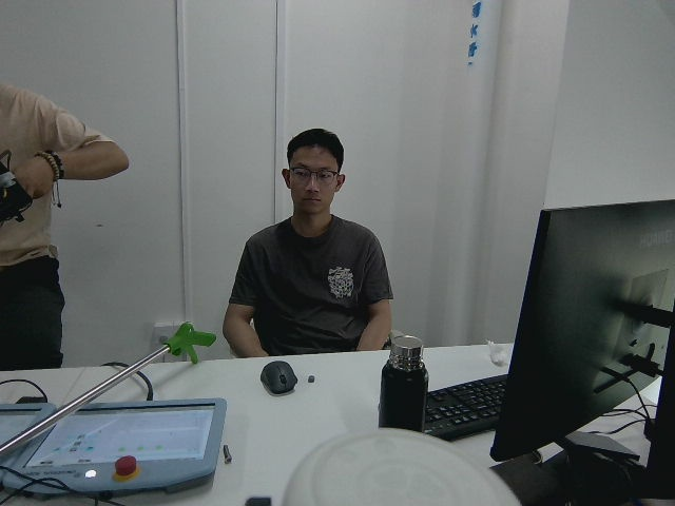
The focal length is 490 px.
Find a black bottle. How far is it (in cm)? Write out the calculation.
Position in the image: (404, 385)
Endpoints: (382, 380), (427, 384)
Apparent size = √((427 − 382)² + (384 − 380)²) = 45 px
True size ≈ 6.6 cm
Distance = focal length × true size ÷ apparent size = 490 × 6.6 ÷ 45 = 71.9 cm
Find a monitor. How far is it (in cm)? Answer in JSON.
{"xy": [596, 311], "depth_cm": 61.3}
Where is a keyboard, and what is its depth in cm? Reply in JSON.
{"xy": [462, 410], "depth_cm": 92.8}
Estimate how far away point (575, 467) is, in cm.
73.4
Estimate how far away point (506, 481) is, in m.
0.666
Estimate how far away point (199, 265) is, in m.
2.305
